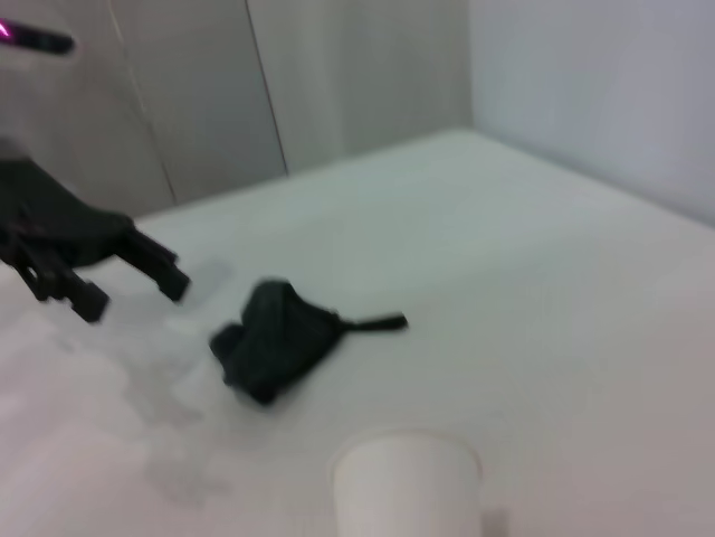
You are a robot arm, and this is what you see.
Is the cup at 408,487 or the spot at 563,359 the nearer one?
The cup at 408,487
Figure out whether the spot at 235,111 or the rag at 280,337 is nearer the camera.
The rag at 280,337
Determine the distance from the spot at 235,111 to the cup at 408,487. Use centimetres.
165.8 centimeters
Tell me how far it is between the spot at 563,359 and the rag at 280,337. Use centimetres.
18.8 centimeters
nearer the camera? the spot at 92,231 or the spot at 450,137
The spot at 92,231
